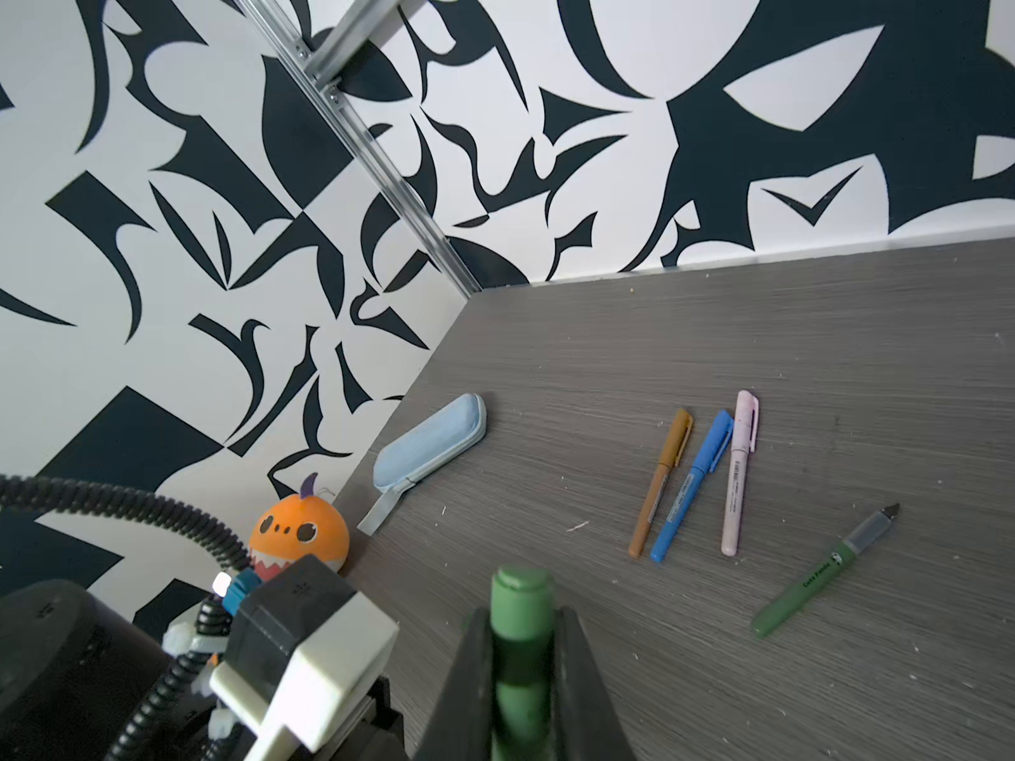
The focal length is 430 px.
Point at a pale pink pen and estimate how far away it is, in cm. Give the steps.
Position in the image: (746, 403)
Edges: (727, 555), (750, 392)
Size in the image = sqrt((750 - 727)^2 + (555 - 392)^2) = 165 px
Physical size: about 13.6 cm
Depth = focal length * physical size / size in the image = 430 * 13.6 / 165 = 35.4 cm
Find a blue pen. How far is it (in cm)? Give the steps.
Position in the image: (720, 429)
Edges: (657, 562), (729, 415)
Size in the image = sqrt((729 - 657)^2 + (562 - 415)^2) = 164 px
Physical size: about 13.6 cm
Depth = focal length * physical size / size in the image = 430 * 13.6 / 164 = 35.7 cm
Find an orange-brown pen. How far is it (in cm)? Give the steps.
Position in the image: (682, 426)
Edges: (631, 555), (687, 412)
Size in the image = sqrt((687 - 631)^2 + (555 - 412)^2) = 154 px
Physical size: about 13.4 cm
Depth = focal length * physical size / size in the image = 430 * 13.4 / 154 = 37.4 cm
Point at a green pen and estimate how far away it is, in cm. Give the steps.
Position in the image: (881, 521)
Edges: (754, 633), (900, 506)
Size in the image = sqrt((900 - 754)^2 + (633 - 506)^2) = 194 px
Physical size: about 12.4 cm
Depth = focal length * physical size / size in the image = 430 * 12.4 / 194 = 27.5 cm
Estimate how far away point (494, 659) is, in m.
0.081
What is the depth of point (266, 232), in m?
0.633
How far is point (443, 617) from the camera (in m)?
0.434
